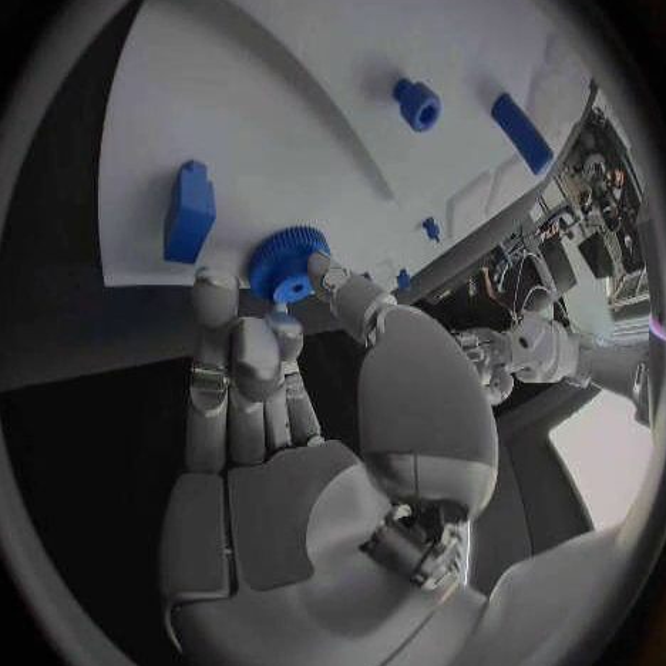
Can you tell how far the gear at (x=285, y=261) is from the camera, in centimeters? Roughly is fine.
11 centimeters

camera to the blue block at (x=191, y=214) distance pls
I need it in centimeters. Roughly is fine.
4 centimeters

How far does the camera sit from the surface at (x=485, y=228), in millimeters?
287 millimeters

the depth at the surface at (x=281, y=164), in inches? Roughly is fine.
3 inches

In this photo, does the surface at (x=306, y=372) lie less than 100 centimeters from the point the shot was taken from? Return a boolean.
true

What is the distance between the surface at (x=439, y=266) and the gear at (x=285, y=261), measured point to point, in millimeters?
399 millimeters

